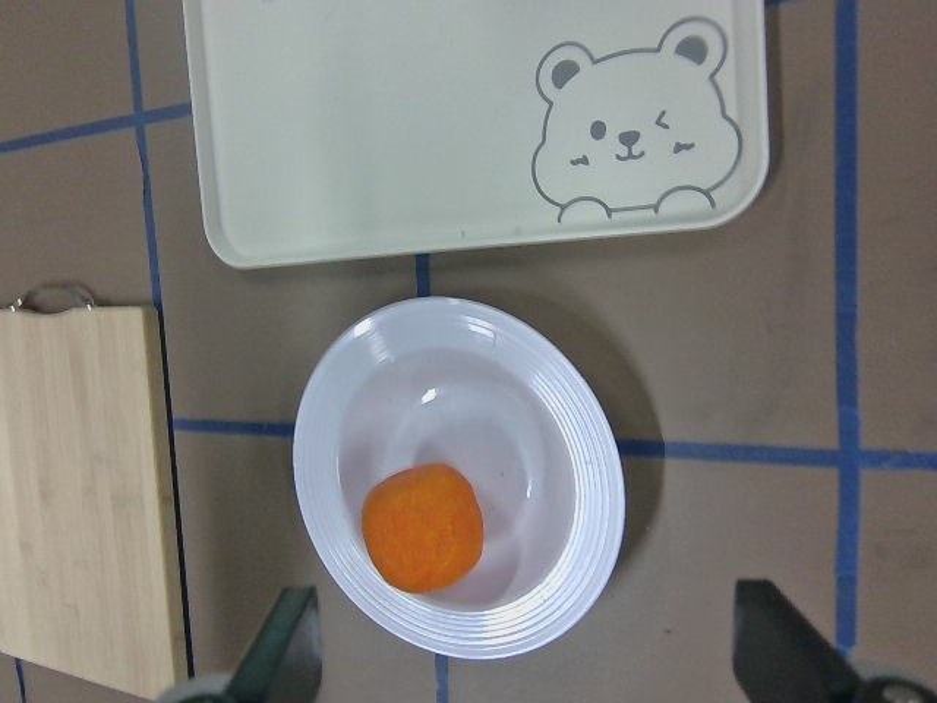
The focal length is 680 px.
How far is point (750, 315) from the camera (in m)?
0.367
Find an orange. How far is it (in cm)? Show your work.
Location: (420, 516)
Edge pixels: (403, 472), (444, 586)
Apparent size = sqrt((444 - 403)^2 + (586 - 472)^2) = 121 px
Actual size ≈ 7.0 cm
Distance from the camera = focal length * actual size / apparent size = 680 * 7.0 / 121 = 39.3 cm
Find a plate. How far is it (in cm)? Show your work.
Location: (437, 380)
Edge pixels: (375, 312), (541, 644)
Apparent size = sqrt((541 - 375)^2 + (644 - 312)^2) = 371 px
Actual size ≈ 22.5 cm
Distance from the camera = focal length * actual size / apparent size = 680 * 22.5 / 371 = 41.2 cm
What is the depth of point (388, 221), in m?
0.449
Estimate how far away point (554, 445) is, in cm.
40.2
